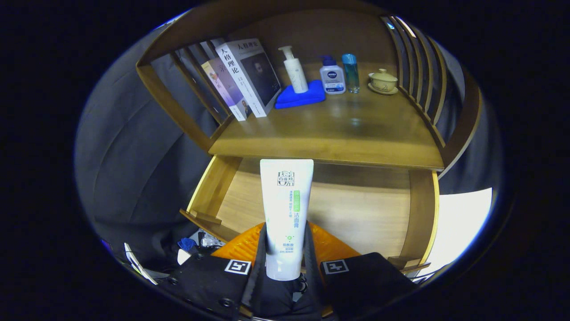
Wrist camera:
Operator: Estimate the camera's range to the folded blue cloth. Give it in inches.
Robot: Looks like 13.5 inches.
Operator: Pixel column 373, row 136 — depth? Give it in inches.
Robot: Depth: 8.9 inches.
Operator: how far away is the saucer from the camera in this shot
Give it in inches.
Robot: The camera is 10.7 inches from the saucer.
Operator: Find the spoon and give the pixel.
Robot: I'd need a view that shows the spoon, and this one doesn't.
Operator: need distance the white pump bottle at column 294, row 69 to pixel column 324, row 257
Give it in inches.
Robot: 17.0 inches
